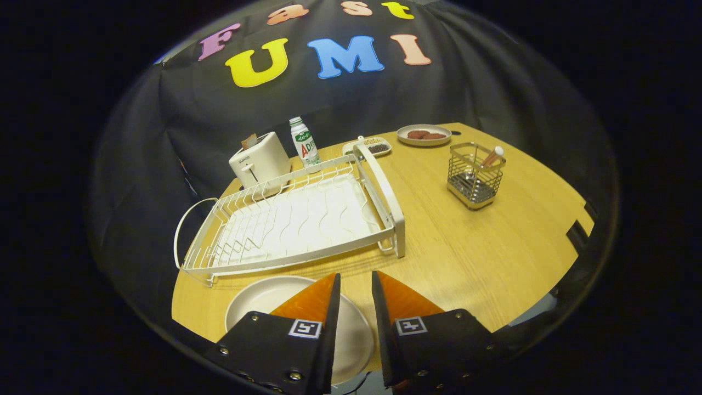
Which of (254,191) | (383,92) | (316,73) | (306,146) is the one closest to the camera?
(254,191)

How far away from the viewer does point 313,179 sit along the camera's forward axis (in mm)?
464

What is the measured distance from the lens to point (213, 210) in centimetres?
34.0

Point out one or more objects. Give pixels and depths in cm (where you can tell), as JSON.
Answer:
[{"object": "white toaster", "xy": [259, 163], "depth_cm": 39.8}, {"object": "wooden table", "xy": [466, 258], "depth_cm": 20.7}, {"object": "small bottle", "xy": [304, 142], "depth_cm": 45.4}, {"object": "little tray", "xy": [368, 144]}, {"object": "pale round plate", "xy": [263, 296], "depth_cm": 20.9}, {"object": "wire basket", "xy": [474, 175]}]

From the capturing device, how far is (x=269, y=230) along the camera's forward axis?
33.8 centimetres

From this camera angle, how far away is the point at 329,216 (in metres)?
0.339

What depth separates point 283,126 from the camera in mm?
714

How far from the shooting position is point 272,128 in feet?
2.304

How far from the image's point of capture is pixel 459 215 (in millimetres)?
279

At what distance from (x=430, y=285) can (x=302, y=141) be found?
47.2cm

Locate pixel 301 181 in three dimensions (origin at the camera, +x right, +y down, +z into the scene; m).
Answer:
(-0.148, -0.074, 0.476)

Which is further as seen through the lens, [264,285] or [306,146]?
[306,146]

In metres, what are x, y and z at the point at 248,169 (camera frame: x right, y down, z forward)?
(-0.271, -0.102, 0.393)

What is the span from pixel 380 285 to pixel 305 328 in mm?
69

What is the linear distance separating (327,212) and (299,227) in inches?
2.62

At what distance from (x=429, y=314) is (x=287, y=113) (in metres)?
0.888

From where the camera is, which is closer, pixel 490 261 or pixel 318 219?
pixel 490 261

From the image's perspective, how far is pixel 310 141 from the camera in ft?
1.514
